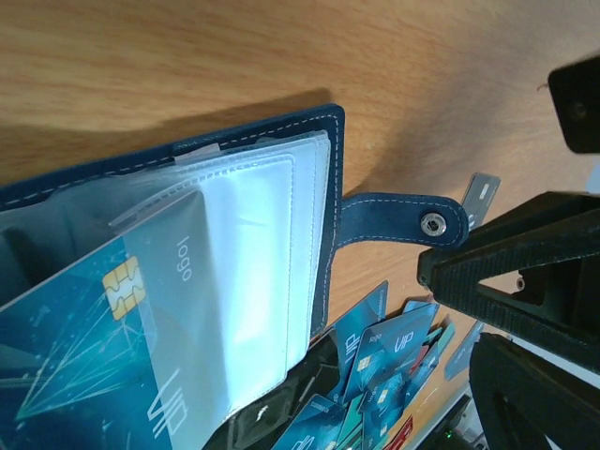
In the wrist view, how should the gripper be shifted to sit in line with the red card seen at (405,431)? Right: 119 mm and down: 320 mm
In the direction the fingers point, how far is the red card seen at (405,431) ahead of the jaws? 197 mm
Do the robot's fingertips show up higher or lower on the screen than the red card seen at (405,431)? Higher
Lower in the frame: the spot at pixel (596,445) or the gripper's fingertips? The spot at pixel (596,445)
